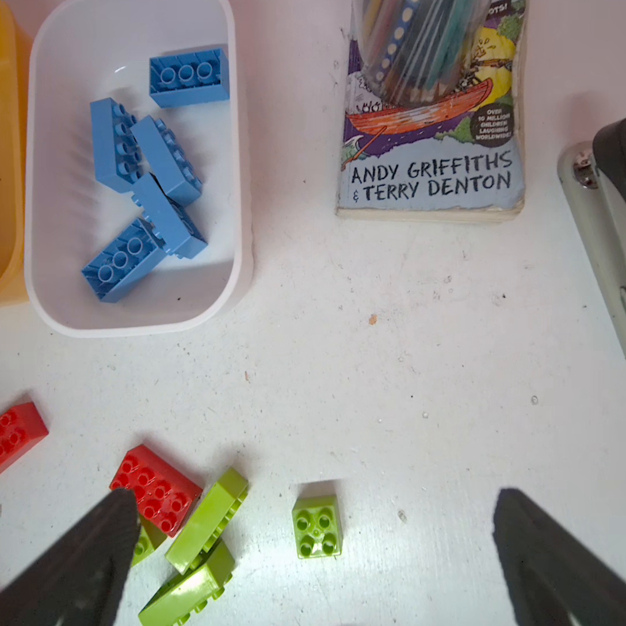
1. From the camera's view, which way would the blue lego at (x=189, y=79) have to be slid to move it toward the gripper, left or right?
Right
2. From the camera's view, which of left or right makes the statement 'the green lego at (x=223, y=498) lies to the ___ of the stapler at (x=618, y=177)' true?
Left
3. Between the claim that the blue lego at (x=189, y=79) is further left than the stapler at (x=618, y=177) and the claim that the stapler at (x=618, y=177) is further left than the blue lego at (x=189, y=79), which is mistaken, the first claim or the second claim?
The second claim
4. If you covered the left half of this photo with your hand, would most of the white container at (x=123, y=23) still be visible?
No
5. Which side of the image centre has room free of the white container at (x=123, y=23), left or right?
Right
